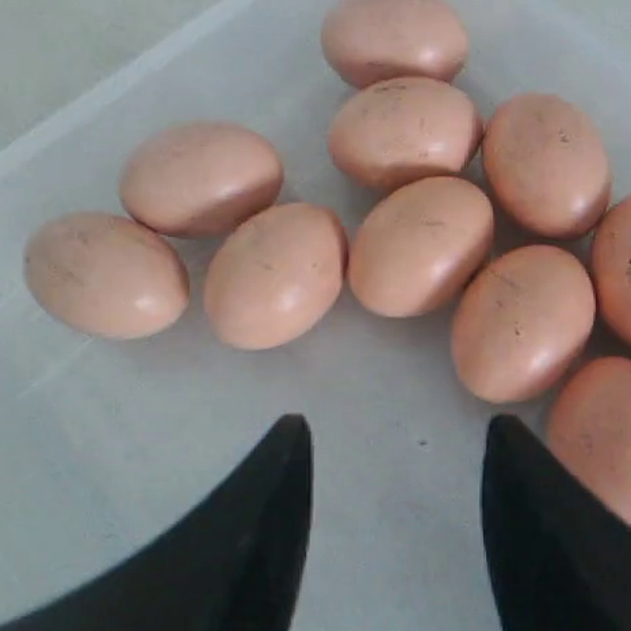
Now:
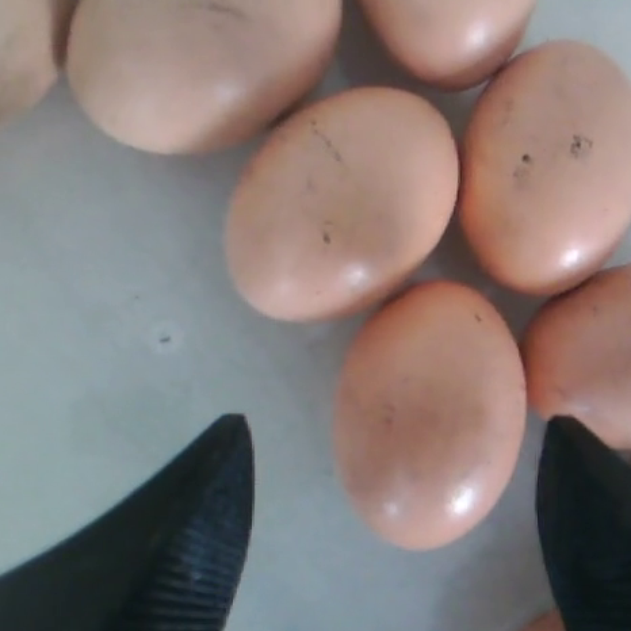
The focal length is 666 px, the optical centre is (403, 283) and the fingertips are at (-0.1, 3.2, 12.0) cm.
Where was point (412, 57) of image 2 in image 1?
[540, 225]
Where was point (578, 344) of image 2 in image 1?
out of view
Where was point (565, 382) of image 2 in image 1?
out of view
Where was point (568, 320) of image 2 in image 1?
out of view
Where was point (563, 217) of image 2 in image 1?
out of view
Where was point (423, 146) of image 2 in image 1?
[563, 269]
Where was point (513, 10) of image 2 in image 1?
[598, 184]
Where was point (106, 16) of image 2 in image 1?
[371, 243]
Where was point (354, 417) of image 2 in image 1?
[564, 451]
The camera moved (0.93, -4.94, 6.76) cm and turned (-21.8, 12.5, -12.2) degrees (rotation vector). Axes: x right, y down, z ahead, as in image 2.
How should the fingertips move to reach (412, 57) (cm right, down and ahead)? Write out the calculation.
In image 1: (540, 225)
Lens distortion: small
With the camera's turn undone = (540, 225) rotated by (21.8, -12.5, 12.2) degrees = (437, -28)
Disparity in y = -28 − 57 = -85 px
Pixels from centre = -28 − 283 = -311 px
Depth = (focal length × move down − pixels from centre × move ahead) / disparity = (666 × (-4.94) − (-311) × 6.76) / (-85) = (-3290.04 − (-2102.36)) / (-85) = -1187.68 / (-85) = 14.0 cm
Right of the camera = (x − centre x) × depth / focal length = (412 − 403) × 14.0 / 666 = 0.2 cm
Down from the camera = (y − centre y) × depth / focal length = (57 − 283) × 14.0 / 666 = -4.8 cm
Offset = (right, down, depth) − fingertips = (0.2, -4.8, 14.0) − (-0.1, 3.2, 12.0) = (0.3, -8.0, 2.0) cm
Would closing now pinch that exact spot? no
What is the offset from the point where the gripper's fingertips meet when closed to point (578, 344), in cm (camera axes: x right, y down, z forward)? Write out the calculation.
In image 1: out of view, so can't triangulate
Depth ≈ 14.0 cm
Right of the camera = (x − centre x) × depth / focal length = (578 − 403) × 14.0 / 666 = 3.7 cm
Down from the camera = (y − centre y) × depth / focal length = (344 − 283) × 14.0 / 666 = 1.3 cm
Offset = (right, down, depth) − fingertips = (3.7, 1.3, 14.0) − (-0.1, 3.2, 12.0) = (3.8, -1.9, 2.0) cm
Would closing now pinch that exact spot? no
